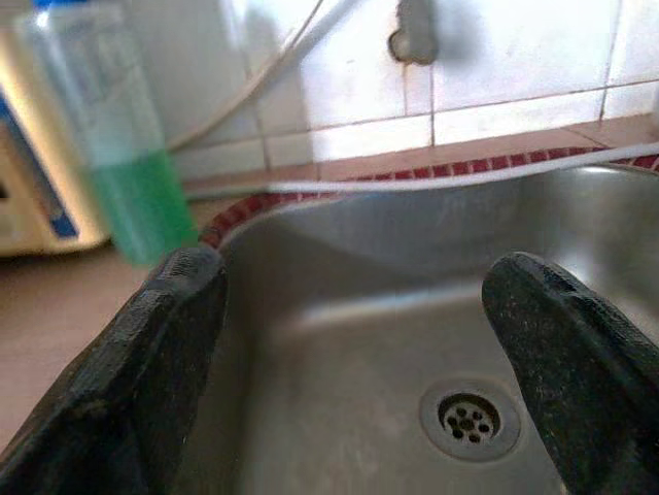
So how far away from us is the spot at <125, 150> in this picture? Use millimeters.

264 mm

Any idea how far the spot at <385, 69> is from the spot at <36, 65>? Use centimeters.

29.7 cm

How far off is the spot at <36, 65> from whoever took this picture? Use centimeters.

23.9 cm

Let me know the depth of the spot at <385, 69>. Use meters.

0.420 m

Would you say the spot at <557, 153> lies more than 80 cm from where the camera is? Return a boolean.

false

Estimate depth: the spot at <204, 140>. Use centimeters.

44.3 cm

